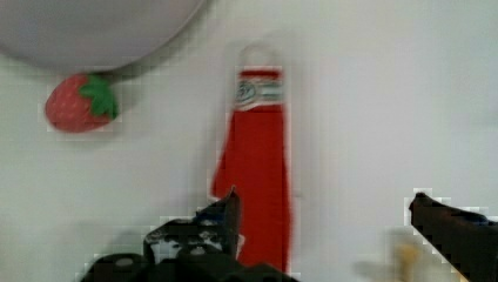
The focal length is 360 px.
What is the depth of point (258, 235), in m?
0.251
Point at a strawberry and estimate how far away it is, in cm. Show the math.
Location: (81, 106)
Endpoints: (68, 77), (89, 130)
Size in pixels = sqrt((89 - 68)^2 + (130 - 77)^2) = 57 px
True size ≈ 4.1 cm
Distance = focal length * true size / size in pixels = 360 * 4.1 / 57 = 25.9 cm
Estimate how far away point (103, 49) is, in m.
0.288
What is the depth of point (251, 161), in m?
0.263
